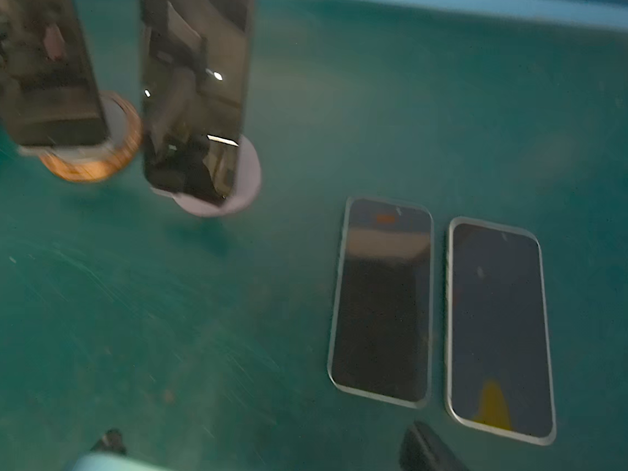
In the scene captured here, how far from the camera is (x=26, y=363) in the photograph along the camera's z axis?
23.4 centimetres

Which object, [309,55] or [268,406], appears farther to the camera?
[309,55]

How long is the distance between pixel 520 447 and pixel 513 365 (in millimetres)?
50

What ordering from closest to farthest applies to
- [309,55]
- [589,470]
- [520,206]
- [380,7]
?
1. [589,470]
2. [520,206]
3. [309,55]
4. [380,7]

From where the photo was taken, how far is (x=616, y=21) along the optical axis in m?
0.493

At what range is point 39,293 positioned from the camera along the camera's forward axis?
0.833 ft

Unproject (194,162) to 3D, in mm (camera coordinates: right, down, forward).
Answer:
(-87, -49, 255)

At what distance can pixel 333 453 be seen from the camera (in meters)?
0.251

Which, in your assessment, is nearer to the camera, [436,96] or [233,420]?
[233,420]

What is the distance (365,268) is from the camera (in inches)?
12.07

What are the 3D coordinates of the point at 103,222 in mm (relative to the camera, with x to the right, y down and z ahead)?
(-176, -11, 285)

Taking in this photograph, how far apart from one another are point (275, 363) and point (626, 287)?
11.36 inches

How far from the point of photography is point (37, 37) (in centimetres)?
21.8

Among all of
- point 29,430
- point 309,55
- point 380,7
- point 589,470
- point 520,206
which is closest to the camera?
point 29,430

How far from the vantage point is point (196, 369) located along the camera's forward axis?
0.255 metres

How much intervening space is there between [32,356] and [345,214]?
260 millimetres

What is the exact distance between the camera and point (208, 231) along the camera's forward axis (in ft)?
0.979

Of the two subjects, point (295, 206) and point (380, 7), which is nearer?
point (295, 206)

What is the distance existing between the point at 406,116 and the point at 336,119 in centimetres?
6.9

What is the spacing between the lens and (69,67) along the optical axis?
23.3 cm

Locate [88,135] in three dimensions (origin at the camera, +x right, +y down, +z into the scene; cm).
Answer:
(-17.5, -7.3, 26.4)

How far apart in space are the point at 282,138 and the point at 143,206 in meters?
0.139

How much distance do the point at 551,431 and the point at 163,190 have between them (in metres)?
0.316
